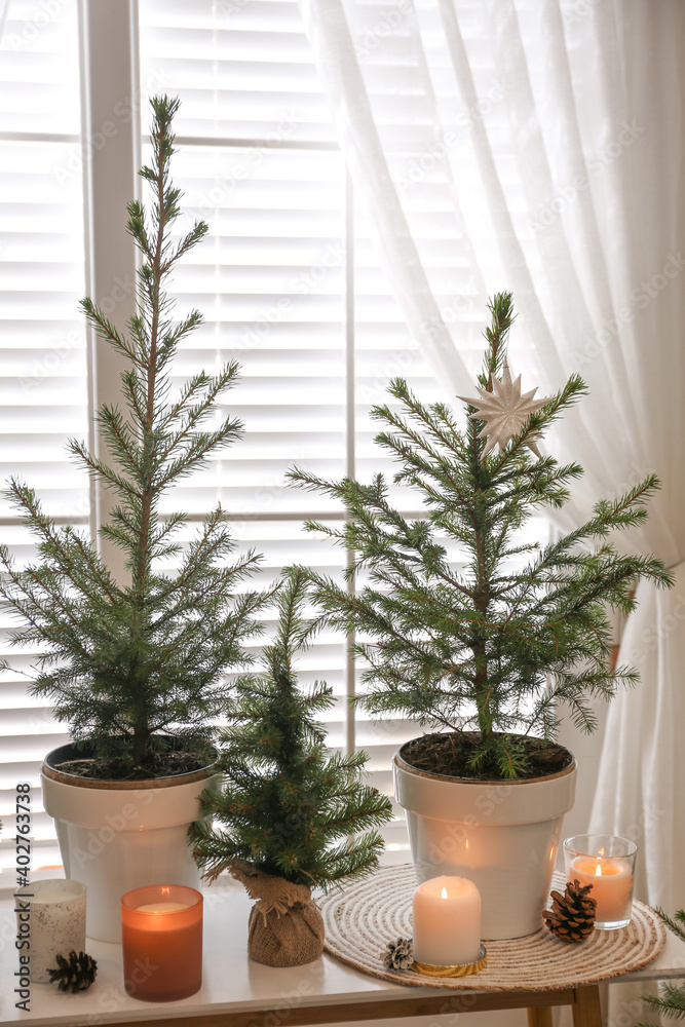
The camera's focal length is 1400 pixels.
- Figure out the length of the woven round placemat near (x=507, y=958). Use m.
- ~0.345 m
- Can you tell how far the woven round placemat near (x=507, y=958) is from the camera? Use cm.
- ~145.6 cm
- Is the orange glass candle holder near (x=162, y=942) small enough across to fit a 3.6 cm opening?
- nope
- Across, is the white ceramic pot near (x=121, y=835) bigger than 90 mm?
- yep
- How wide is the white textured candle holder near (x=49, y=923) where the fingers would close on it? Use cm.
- ~7.0 cm
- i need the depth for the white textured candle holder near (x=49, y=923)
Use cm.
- ~141.8 cm
